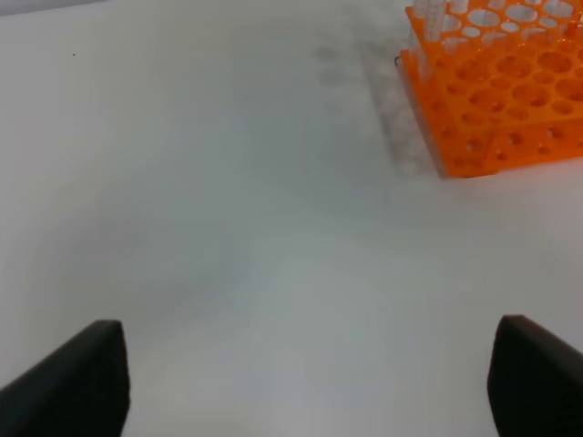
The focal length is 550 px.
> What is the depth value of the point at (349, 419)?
31.3 cm.
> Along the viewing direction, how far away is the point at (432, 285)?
36.8 cm.
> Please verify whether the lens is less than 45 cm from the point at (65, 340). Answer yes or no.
Yes.
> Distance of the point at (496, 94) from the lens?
39.9 cm.
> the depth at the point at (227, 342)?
34.4 cm.
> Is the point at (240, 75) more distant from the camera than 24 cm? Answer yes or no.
Yes.
